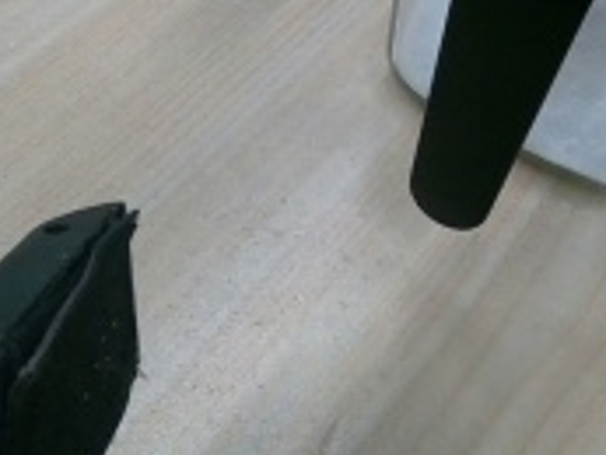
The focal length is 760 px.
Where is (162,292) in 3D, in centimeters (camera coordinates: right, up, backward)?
(-2.7, -1.2, -15.1)

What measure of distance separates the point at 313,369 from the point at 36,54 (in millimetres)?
103

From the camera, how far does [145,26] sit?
0.189 metres

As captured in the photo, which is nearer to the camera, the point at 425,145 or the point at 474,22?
the point at 474,22

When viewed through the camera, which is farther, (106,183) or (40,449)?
(106,183)

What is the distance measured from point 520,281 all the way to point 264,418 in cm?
5.8

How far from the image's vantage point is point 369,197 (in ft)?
0.539

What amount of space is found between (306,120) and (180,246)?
0.043m

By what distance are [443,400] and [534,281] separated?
0.107ft

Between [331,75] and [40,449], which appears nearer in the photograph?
[40,449]

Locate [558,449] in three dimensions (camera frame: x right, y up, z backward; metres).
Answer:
(0.046, -0.040, -0.136)

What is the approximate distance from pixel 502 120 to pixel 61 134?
10.0 centimetres

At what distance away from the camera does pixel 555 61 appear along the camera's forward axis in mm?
110

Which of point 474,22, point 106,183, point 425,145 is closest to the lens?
point 474,22

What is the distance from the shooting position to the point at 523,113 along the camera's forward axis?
119 mm

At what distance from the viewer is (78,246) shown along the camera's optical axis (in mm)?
85

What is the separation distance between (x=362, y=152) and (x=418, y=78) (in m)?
0.022

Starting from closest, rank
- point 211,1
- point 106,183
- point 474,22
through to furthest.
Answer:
1. point 474,22
2. point 106,183
3. point 211,1

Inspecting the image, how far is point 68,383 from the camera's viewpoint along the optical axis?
0.256 feet

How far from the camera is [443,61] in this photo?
120 mm

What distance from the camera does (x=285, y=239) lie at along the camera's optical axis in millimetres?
158

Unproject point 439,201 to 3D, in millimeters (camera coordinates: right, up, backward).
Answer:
(25, 5, -139)

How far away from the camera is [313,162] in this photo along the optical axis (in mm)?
169
